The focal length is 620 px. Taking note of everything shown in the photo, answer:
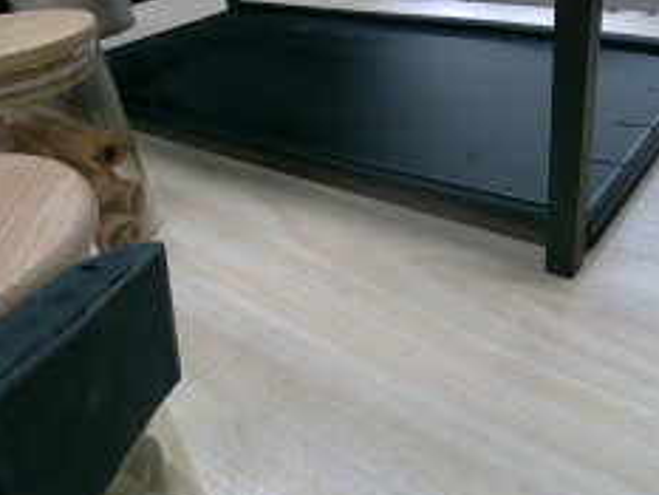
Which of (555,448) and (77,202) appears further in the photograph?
(555,448)

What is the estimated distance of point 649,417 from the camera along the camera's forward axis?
0.346 ft

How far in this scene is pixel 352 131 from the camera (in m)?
0.20

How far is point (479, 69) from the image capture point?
23.6 cm

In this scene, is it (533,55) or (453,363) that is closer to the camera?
(453,363)

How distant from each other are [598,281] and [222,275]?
0.09 m

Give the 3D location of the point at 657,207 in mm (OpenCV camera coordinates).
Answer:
(89, -11, 157)

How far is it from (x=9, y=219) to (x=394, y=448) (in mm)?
72

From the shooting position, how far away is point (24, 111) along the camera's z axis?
0.479 feet

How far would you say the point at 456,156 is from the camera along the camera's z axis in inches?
7.04

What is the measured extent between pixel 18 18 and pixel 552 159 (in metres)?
0.14

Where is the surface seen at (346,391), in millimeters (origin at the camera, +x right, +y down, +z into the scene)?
(4, 28, 123)

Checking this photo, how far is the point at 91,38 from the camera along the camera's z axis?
0.507 feet

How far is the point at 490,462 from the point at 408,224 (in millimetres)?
77

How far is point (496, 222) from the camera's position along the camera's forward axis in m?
0.16

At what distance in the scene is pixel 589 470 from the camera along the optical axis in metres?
0.10

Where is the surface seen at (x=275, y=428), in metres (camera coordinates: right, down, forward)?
(-0.010, 0.034, 0.119)

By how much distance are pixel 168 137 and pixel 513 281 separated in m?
0.15

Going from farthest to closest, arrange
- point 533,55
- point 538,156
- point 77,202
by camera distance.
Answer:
point 533,55 > point 538,156 > point 77,202

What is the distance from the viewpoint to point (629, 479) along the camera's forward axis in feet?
0.32

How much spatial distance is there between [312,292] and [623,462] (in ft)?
0.26

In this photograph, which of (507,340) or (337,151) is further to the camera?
(337,151)

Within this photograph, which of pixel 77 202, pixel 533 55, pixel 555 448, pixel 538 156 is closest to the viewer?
pixel 77 202
